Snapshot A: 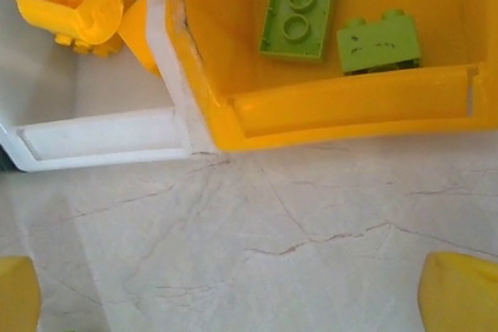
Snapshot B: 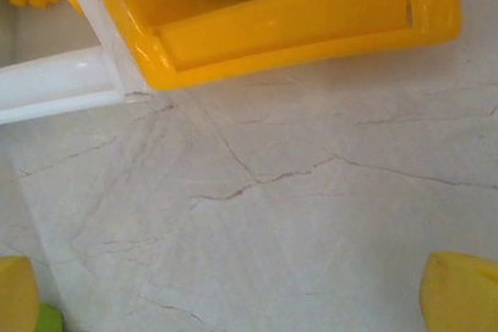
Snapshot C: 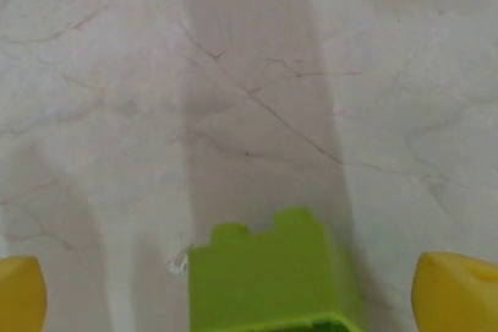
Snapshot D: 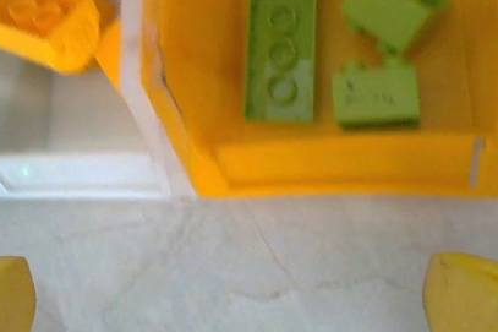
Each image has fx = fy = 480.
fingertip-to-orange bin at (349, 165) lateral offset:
right 0.045 m
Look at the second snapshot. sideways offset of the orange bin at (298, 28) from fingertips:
right 0.027 m
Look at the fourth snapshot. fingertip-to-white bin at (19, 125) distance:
0.200 m
